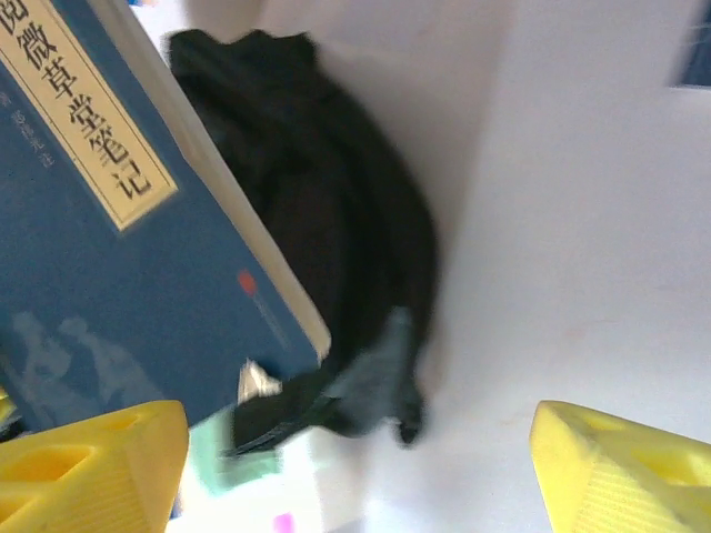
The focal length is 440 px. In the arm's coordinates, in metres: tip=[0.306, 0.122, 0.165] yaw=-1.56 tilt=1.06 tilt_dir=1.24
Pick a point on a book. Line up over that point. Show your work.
Book: pixel (101, 222)
Spot straight below the gripper: (693, 319)
Error right in the picture: about -0.111 m
Error up in the picture: about 0.037 m
Picture right, in the arm's axes = (cos(yaw), sin(yaw)) = (cos(-1.56), sin(-1.56)) = (0.011, -1.000)
Picture up, in the arm's axes = (-sin(yaw), cos(yaw)) = (1.000, 0.011)
Move = error right * picture right + error up * picture up = -0.111 * (0.011, -1.000) + 0.037 * (1.000, 0.011) = (0.036, 0.111) m
Target = tip + move = (0.306, 0.122) + (0.036, 0.111) = (0.342, 0.233) m
Length of the move = sqrt(0.036^2 + 0.111^2) = 0.117 m
Lined up to begin with (within 0.02 m)? 0.117 >= 0.02, so no
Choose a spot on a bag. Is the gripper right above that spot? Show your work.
Bag: pixel (334, 222)
Spot straight below the gripper: (693, 319)
Error right in the picture: about -0.166 m
Error up in the picture: about 0.030 m
Picture right, in the arm's axes = (cos(yaw), sin(yaw)) = (cos(-1.56), sin(-1.56)) = (0.011, -1.000)
Picture up, in the arm's axes = (-sin(yaw), cos(yaw)) = (1.000, 0.011)
Move = error right * picture right + error up * picture up = -0.166 * (0.011, -1.000) + 0.030 * (1.000, 0.011) = (0.028, 0.166) m
Target = tip + move = (0.306, 0.122) + (0.028, 0.166) = (0.334, 0.288) m
Length of the move = sqrt(0.028^2 + 0.166^2) = 0.168 m
Lined up (within 0.02 m)? 0.168 >= 0.02, so no
